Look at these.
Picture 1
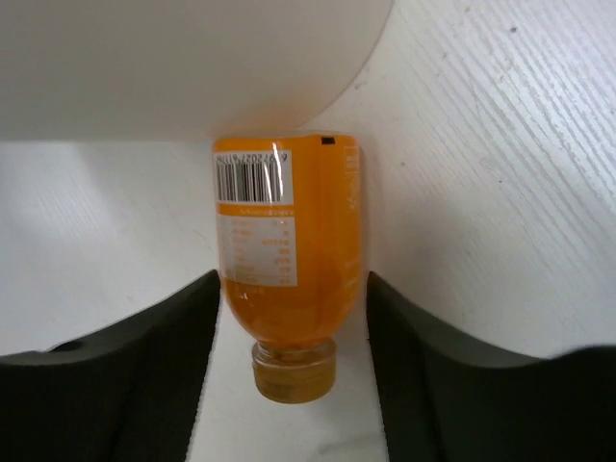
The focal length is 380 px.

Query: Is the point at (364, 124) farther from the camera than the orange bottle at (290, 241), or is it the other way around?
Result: the point at (364, 124)
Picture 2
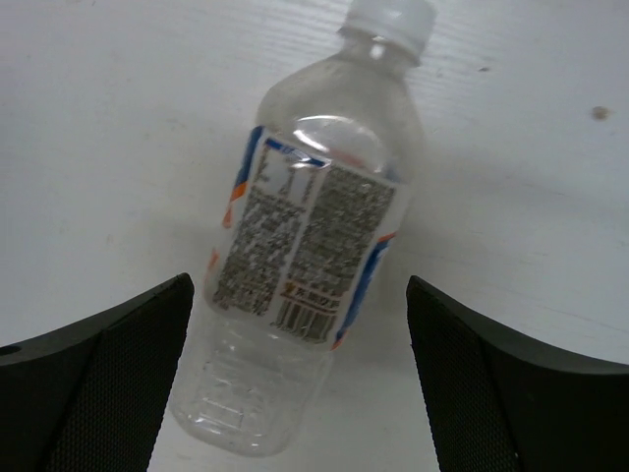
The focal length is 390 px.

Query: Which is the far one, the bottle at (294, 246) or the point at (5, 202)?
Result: the point at (5, 202)
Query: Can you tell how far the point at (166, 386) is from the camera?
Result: approximately 4.9 inches
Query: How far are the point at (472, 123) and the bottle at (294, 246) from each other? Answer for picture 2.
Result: approximately 4.1 inches
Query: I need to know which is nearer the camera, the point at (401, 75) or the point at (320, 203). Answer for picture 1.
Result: the point at (320, 203)
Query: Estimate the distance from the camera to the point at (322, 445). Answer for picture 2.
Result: approximately 9.6 inches
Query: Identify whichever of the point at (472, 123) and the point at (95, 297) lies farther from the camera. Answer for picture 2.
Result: the point at (95, 297)
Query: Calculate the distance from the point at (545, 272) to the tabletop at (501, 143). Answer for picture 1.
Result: approximately 2.3 inches
